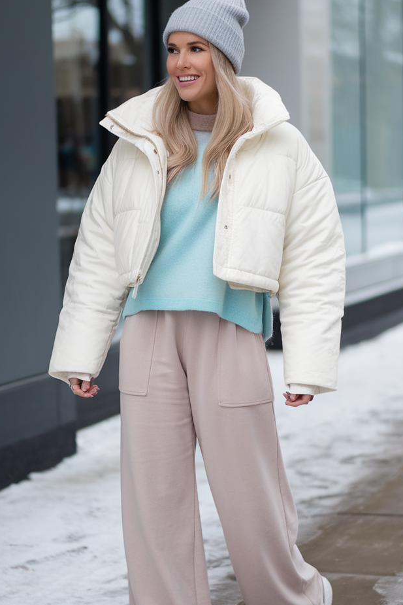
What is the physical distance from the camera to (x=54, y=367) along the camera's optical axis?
10.6 feet

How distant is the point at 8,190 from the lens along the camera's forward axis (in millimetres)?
5621

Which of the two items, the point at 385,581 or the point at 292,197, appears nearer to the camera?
the point at 292,197

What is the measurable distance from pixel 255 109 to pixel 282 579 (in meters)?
1.41

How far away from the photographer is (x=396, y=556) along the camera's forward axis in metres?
4.43

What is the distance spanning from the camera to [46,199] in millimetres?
5937

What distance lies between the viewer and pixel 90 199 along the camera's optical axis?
10.7 feet

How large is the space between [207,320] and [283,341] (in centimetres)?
24

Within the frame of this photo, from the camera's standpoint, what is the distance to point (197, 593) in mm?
3137

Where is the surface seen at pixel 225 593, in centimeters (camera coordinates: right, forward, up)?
(9, 409, -115)

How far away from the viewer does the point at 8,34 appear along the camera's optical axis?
5.63m

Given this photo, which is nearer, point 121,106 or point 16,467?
point 121,106

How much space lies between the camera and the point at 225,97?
301 centimetres

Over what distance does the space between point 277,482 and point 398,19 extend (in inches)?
489

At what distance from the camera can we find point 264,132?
3.04 metres

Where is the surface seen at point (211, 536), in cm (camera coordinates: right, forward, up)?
(5, 478, -108)

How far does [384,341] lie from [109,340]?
327 inches

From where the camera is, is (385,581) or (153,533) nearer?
(153,533)

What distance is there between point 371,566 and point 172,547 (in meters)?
1.50

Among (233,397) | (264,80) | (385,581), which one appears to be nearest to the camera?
(233,397)

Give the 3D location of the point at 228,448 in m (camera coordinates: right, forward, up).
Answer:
(0.08, 3.06, -0.43)

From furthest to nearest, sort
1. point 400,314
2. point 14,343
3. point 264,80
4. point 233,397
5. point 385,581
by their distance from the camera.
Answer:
point 400,314
point 264,80
point 14,343
point 385,581
point 233,397

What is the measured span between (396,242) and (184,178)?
38.6 feet
